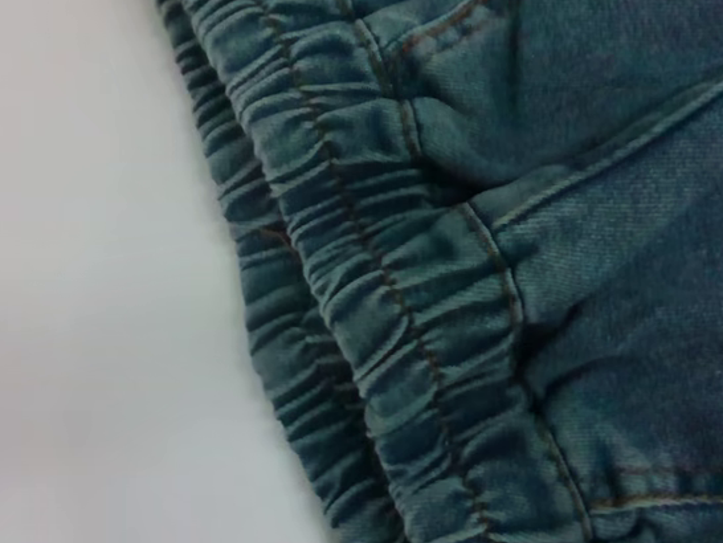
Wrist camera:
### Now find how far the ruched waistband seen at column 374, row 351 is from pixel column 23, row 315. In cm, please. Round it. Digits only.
10

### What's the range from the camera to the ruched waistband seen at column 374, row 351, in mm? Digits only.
192

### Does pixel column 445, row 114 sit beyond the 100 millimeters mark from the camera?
yes

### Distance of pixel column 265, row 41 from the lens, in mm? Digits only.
215

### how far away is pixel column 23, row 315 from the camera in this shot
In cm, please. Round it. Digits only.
22

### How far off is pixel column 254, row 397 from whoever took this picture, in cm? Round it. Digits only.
21

